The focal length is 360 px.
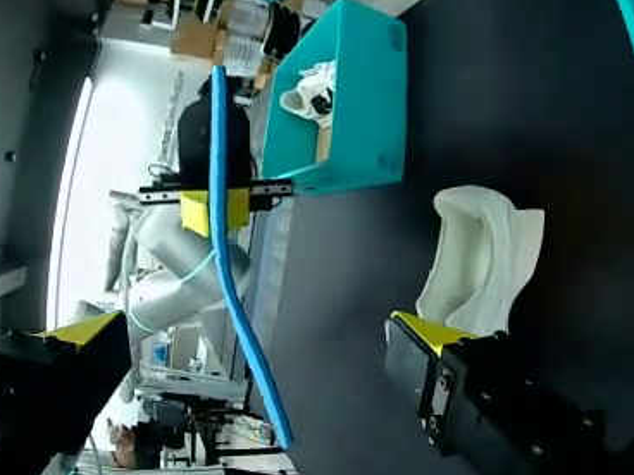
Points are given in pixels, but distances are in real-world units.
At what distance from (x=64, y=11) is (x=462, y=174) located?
17.908 feet

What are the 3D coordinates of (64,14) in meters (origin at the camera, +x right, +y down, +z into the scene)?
(-3.454, -3.053, 3.411)

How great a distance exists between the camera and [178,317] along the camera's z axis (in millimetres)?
544

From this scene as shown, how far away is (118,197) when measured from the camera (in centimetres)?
158.1

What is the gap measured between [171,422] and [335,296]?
2.056 m

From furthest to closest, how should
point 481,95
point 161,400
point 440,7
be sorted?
point 161,400 > point 440,7 > point 481,95

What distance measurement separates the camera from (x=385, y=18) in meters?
0.546

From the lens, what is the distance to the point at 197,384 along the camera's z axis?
6.989 feet

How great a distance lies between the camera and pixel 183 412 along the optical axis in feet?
7.344

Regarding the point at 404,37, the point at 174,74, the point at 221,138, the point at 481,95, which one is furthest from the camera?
the point at 174,74

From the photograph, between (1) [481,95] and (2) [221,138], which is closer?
(2) [221,138]

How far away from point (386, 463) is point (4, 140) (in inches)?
192.87

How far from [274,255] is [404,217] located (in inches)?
23.88

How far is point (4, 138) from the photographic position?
3068 mm

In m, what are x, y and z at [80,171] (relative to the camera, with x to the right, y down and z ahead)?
(-3.113, -0.807, 3.994)

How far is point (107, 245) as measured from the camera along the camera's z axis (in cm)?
154.8

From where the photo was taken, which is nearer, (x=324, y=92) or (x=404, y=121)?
(x=404, y=121)

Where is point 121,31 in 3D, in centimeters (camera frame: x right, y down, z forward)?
(-267.6, -284.4, 391.1)

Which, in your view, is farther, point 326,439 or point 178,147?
point 326,439

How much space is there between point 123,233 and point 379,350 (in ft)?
4.822

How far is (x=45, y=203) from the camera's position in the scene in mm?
3794

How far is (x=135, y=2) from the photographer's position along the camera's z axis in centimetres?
377.5

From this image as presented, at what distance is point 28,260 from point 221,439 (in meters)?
3.543
